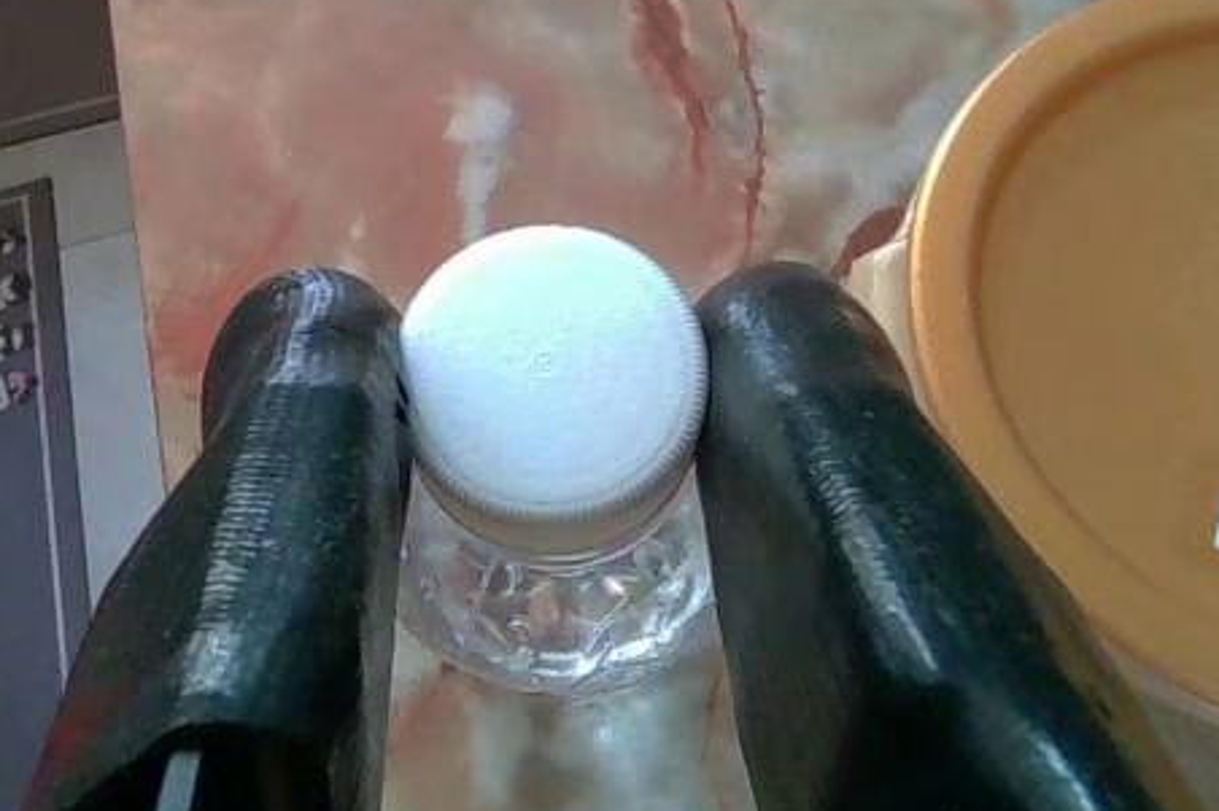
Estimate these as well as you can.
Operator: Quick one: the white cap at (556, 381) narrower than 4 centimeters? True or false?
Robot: True
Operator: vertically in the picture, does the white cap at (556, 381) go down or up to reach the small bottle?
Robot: Down
